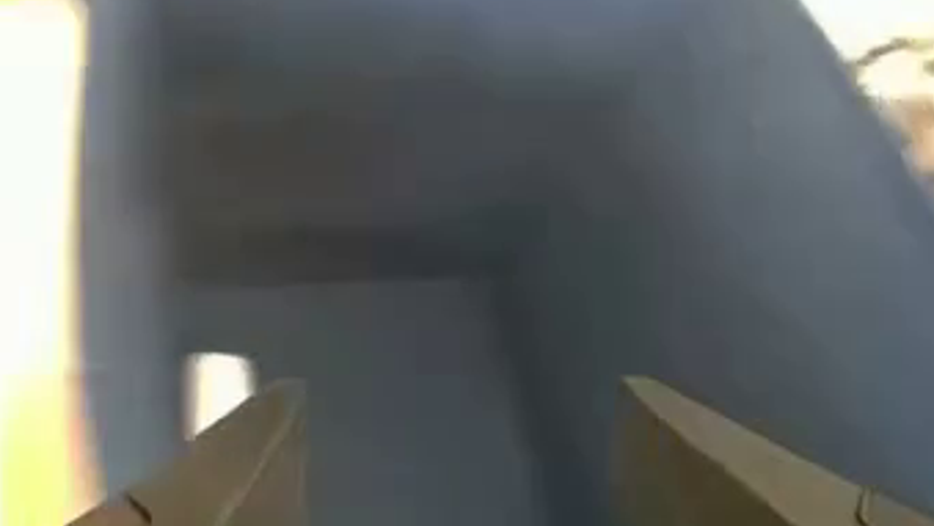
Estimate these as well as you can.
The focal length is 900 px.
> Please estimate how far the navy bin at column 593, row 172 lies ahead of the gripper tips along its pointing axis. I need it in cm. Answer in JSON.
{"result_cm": 36.6}
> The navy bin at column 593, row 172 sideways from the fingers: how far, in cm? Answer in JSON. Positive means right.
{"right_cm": 10.4}
